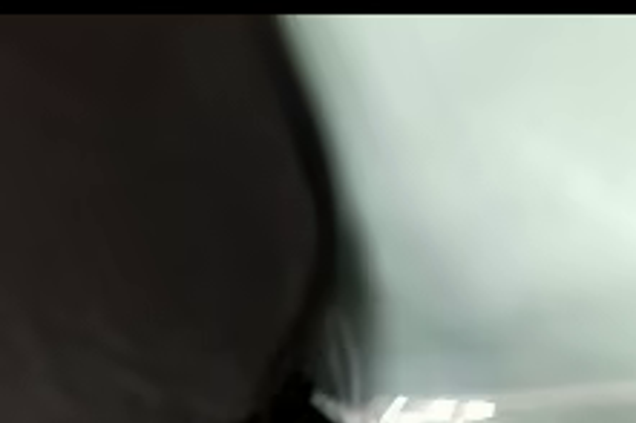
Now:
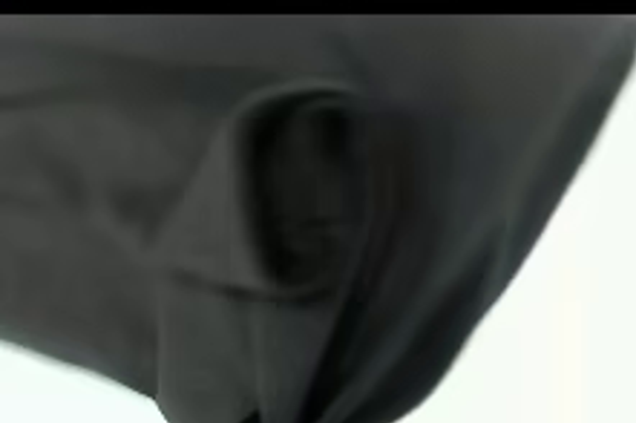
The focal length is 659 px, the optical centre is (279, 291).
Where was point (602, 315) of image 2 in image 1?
out of view
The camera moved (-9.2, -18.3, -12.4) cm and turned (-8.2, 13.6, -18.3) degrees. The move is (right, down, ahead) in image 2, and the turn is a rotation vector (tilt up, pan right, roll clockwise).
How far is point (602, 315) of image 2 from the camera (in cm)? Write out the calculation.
In image 1: out of view, so can't triangulate
Depth by eye ≈ 17.6 cm
